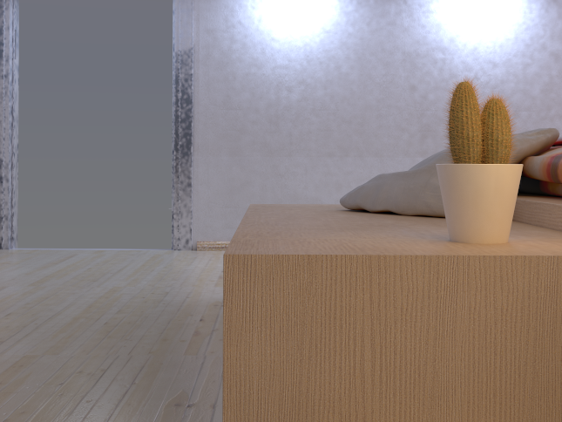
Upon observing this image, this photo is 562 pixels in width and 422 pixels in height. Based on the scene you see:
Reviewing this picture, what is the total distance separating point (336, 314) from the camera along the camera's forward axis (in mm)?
1116

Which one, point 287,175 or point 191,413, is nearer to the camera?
point 191,413

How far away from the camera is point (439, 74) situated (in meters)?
3.92

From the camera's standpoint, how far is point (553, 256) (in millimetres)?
1116

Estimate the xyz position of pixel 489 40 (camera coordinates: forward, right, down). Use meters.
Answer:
(3.92, 1.06, -0.87)

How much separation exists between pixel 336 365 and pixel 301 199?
2843 mm

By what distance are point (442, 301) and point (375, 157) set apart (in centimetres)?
287

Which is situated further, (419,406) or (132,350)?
(132,350)

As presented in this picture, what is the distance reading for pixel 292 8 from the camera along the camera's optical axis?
389 centimetres

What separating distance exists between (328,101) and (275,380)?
293 centimetres

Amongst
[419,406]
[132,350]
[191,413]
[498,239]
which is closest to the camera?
[419,406]

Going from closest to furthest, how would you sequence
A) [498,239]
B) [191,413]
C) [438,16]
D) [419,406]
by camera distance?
[419,406] → [498,239] → [191,413] → [438,16]

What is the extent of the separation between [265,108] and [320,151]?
355mm

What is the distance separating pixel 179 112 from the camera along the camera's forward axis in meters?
3.91

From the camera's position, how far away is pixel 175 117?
3912 millimetres

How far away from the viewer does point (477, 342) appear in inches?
44.1

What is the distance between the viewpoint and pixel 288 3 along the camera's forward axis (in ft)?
12.8

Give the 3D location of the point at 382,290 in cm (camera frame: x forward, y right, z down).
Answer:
(111, 15, 11)

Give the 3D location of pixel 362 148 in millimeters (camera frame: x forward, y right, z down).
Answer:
(3940, 418, -319)

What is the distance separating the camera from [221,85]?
154 inches

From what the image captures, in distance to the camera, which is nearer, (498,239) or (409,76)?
(498,239)

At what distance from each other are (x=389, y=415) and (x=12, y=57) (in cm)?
336

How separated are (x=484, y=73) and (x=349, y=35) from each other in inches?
28.1
